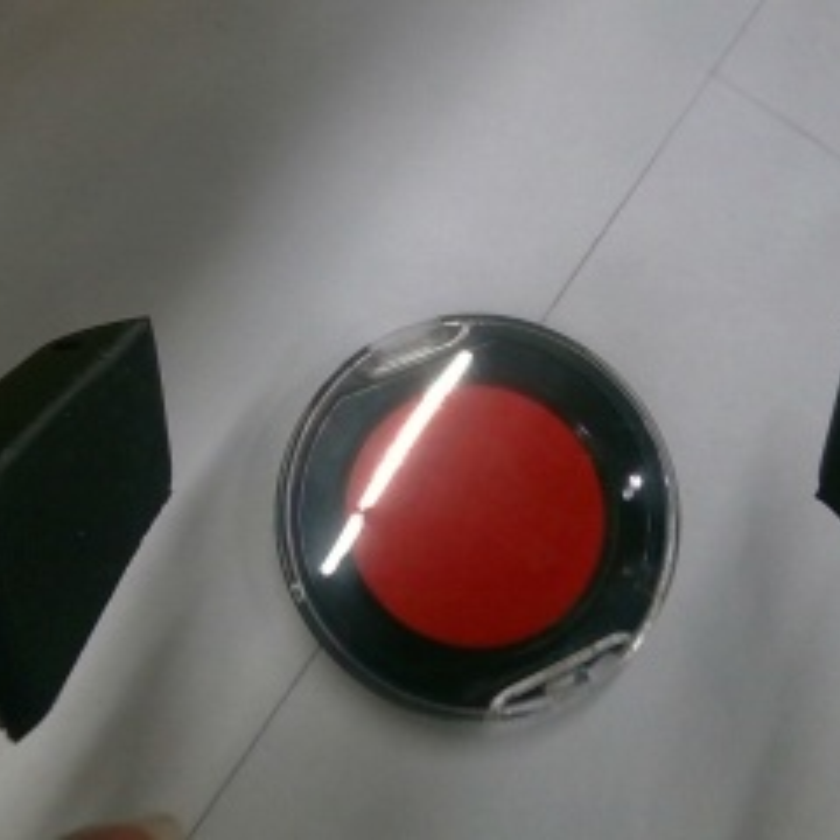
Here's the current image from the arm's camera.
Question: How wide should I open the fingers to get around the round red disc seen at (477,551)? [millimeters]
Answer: 38 mm

